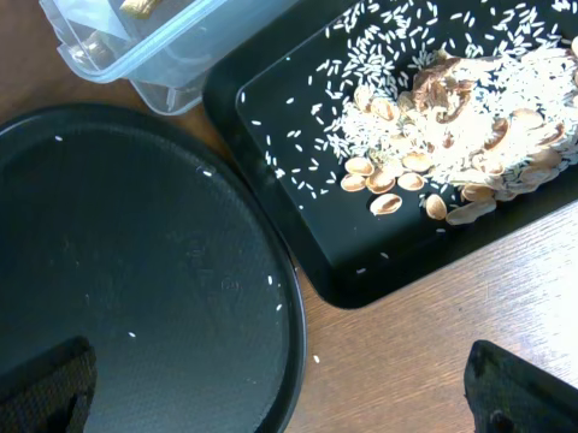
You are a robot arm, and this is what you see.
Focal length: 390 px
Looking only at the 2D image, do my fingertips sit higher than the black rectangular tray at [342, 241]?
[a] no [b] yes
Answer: a
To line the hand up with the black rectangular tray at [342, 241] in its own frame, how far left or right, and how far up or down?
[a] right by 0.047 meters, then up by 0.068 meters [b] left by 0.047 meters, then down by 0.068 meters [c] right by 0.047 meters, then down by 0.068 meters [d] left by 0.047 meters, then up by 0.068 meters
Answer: c
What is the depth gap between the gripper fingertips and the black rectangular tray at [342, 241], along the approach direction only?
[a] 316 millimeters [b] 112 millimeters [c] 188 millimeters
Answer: c
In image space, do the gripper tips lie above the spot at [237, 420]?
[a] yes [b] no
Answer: a
